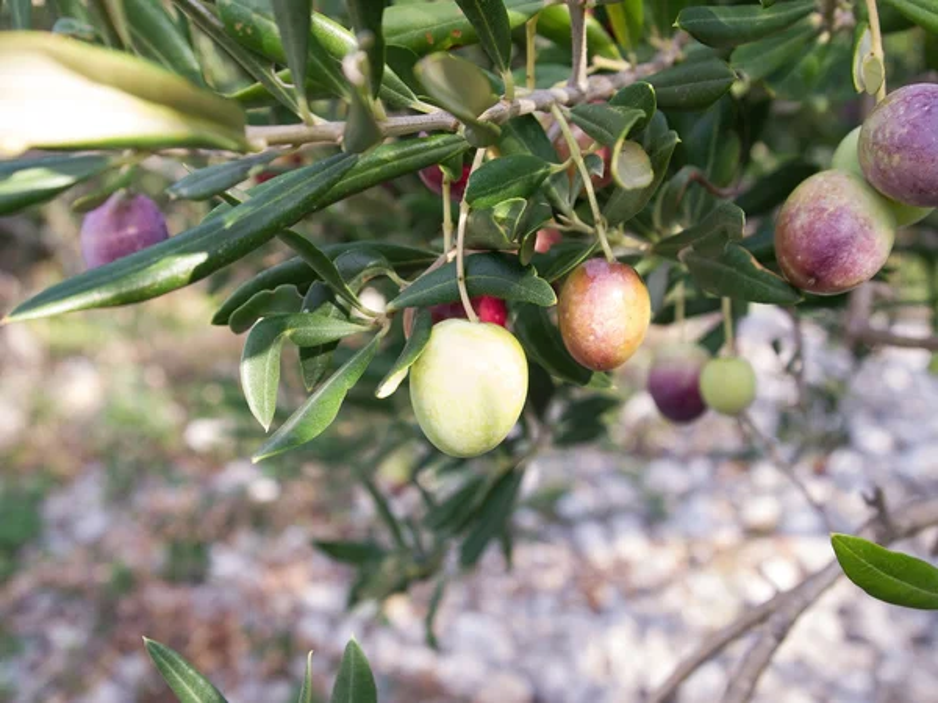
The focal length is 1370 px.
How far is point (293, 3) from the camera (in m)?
0.201
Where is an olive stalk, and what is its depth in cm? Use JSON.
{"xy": [463, 242], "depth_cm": 23.5}
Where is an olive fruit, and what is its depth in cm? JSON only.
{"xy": [468, 386], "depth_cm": 21.9}
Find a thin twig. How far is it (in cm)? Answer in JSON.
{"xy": [491, 116], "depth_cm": 22.7}
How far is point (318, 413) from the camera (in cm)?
21.9
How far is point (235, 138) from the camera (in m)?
0.196
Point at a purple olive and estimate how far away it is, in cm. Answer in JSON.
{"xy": [834, 233], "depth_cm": 23.4}
